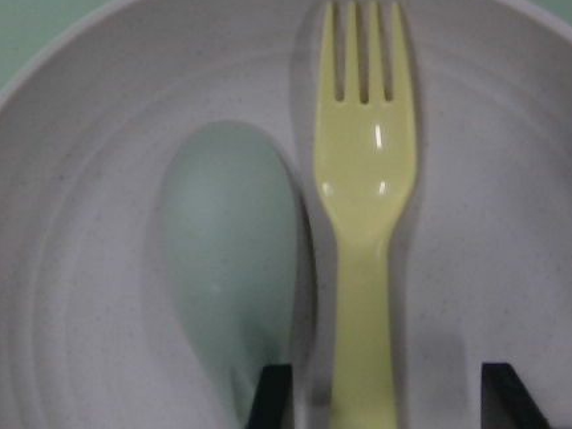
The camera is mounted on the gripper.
> Between point (85, 323) and point (540, 206), which is further from where the shot was taken?
A: point (540, 206)
B: point (85, 323)
B
> From the camera, how far is point (92, 368)?
A: 18.0 centimetres
B: 5.9 centimetres
C: 10.4 centimetres
A
> Tell me how far into the scene point (92, 170) sits, measured from the camera.
A: 8.3 centimetres
B: 11.9 centimetres
C: 17.0 centimetres
C
> What's the distance to point (477, 207) from the camera position?
A: 32.0 centimetres
B: 15.4 centimetres
B
> Say how far point (243, 27) is from point (92, 170).
A: 5.7 centimetres
B: 12.2 centimetres
A
> Camera distance of point (243, 27)?
A: 15.2 centimetres
B: 9.5 centimetres
A
> What distance is point (493, 219) from the camera at?
A: 15.3 centimetres
B: 28.3 centimetres
A
